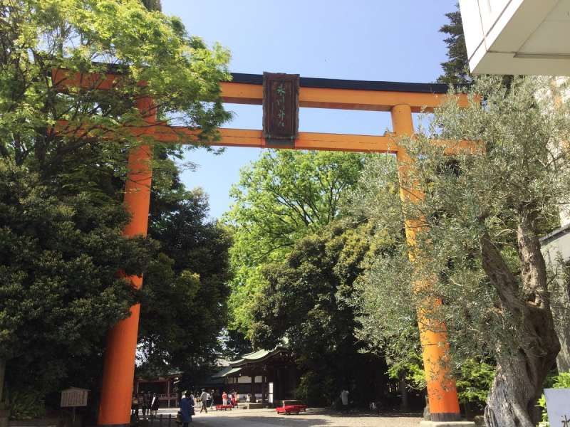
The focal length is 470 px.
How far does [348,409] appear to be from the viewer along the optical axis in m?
20.4

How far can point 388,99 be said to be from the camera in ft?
45.8

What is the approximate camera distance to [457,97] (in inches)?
356

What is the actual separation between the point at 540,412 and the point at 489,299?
528cm

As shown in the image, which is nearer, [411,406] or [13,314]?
[13,314]

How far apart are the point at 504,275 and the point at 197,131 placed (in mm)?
8157

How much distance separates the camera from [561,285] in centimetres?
859

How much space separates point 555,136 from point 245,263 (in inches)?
819

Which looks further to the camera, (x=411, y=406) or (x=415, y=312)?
(x=411, y=406)

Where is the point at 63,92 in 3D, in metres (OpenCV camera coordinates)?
(-5.51, -3.00, 11.59)

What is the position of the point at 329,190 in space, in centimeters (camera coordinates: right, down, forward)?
(254, -132, 2662)

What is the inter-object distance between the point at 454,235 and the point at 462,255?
381 mm

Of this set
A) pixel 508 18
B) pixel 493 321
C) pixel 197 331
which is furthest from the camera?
pixel 197 331

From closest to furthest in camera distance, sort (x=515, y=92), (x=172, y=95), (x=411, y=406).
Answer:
(x=515, y=92) < (x=172, y=95) < (x=411, y=406)

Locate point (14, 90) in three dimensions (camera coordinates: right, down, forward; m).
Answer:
(-5.93, -2.71, 10.26)

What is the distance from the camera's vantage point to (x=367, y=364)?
21.0 m

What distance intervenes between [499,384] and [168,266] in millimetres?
9364

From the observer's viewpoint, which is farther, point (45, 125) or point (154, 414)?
point (154, 414)

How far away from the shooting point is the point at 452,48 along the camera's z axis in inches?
898

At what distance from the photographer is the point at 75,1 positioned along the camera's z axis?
33.8 feet

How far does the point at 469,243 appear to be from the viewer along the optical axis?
7199 mm

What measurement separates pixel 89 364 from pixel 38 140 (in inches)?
250

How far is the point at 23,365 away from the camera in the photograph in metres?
9.90
